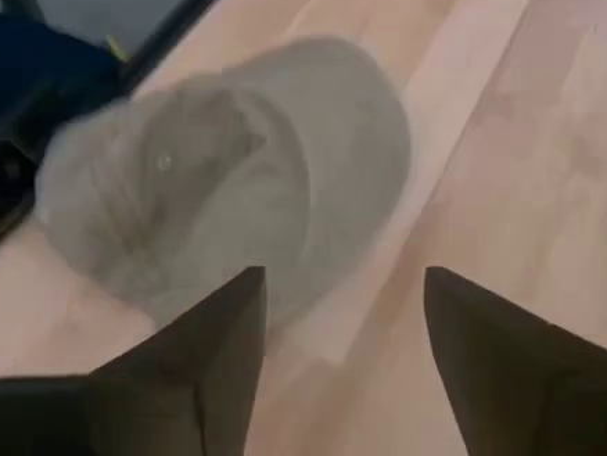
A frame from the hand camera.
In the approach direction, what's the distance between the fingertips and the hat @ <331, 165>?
About 12.1 centimeters.
